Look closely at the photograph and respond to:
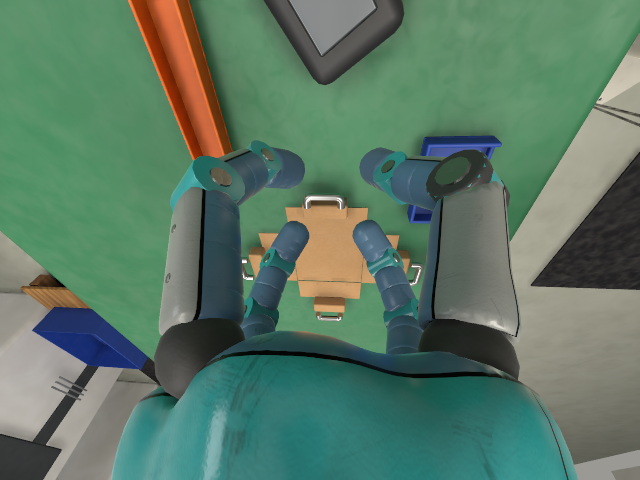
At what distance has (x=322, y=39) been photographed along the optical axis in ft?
0.762

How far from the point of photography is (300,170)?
106 millimetres

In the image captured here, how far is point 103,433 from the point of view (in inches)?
139.44

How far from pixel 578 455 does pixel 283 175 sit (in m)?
8.132

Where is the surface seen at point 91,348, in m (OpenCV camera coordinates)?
(-2.251, 1.069, 2.538)

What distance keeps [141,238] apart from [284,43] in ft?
1.510

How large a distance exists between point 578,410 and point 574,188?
12.572 ft

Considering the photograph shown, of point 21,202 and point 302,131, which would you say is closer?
point 302,131

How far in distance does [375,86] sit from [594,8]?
0.213m

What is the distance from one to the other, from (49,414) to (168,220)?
3262mm

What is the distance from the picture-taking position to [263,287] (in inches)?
4.75

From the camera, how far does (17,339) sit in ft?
6.857

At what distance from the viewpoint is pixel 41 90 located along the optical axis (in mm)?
346

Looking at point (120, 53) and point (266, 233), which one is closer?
point (120, 53)

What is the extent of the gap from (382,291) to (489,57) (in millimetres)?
318

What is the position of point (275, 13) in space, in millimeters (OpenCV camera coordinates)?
(-40, -203, 231)

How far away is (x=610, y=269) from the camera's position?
5.241 feet

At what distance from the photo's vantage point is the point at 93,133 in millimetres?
382

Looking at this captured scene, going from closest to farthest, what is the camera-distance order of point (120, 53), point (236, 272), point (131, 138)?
point (236, 272) < point (120, 53) < point (131, 138)

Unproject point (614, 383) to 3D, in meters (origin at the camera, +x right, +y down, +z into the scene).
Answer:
(3.107, 1.514, 2.718)

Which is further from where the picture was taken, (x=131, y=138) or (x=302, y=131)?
(x=131, y=138)

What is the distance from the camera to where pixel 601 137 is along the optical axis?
111.0 centimetres

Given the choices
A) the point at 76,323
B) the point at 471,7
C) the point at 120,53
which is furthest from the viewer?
the point at 76,323
